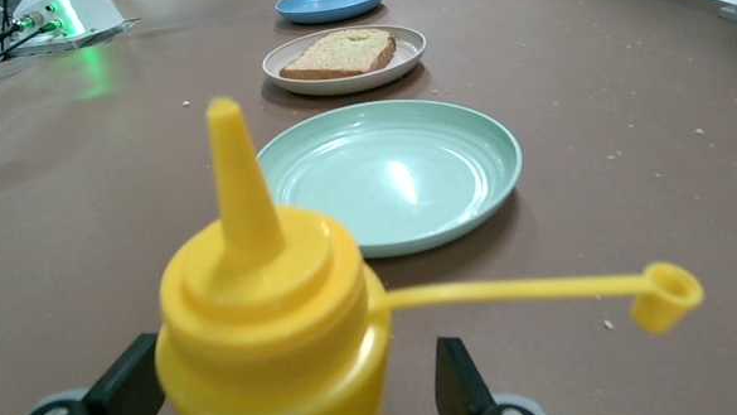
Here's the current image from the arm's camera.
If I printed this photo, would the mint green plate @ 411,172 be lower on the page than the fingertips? no
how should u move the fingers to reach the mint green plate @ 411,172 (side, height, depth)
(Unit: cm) 7.0 to the right; 3.4 up; 21.7 forward
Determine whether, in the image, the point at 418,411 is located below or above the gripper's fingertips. below
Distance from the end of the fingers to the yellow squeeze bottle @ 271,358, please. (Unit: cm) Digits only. 8.1
